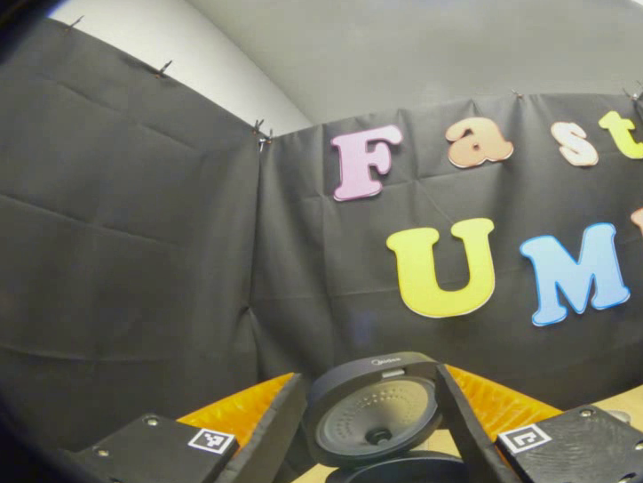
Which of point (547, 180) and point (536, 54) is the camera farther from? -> point (536, 54)
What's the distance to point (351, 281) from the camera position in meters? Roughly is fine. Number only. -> 0.93
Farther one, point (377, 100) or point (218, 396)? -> point (377, 100)
